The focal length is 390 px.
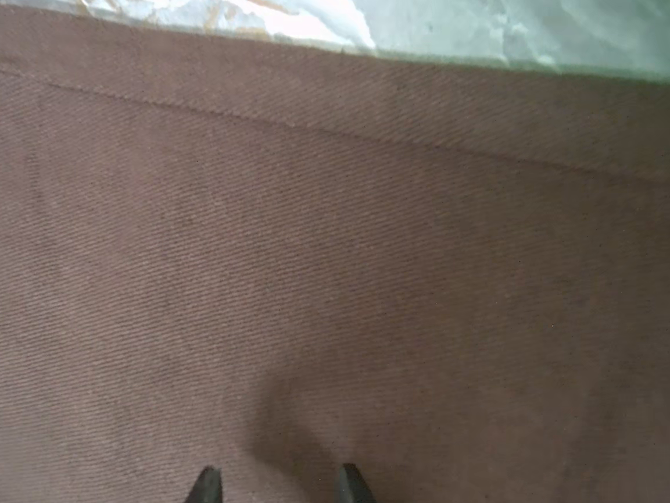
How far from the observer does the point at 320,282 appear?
107 millimetres

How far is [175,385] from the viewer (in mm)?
109

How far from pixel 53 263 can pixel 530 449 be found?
143 mm

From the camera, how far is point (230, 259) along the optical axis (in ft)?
0.356

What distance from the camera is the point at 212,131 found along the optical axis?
0.109 m

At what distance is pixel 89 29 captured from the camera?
112 millimetres

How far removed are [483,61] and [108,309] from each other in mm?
122

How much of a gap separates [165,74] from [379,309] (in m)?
0.089

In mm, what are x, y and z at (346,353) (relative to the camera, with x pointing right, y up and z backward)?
(2, -26, -106)

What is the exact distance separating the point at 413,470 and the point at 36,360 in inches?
4.64

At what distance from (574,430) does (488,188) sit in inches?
2.29

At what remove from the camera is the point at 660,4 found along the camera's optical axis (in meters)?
0.103

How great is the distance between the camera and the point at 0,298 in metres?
0.113

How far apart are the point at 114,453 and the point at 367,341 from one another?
0.084 metres

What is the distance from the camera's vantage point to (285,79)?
108 mm

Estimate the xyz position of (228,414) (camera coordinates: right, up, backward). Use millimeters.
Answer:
(-31, -44, -108)

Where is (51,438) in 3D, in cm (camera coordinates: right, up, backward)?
(-9.1, -5.6, -11.1)

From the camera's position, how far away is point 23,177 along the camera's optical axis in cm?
11.3
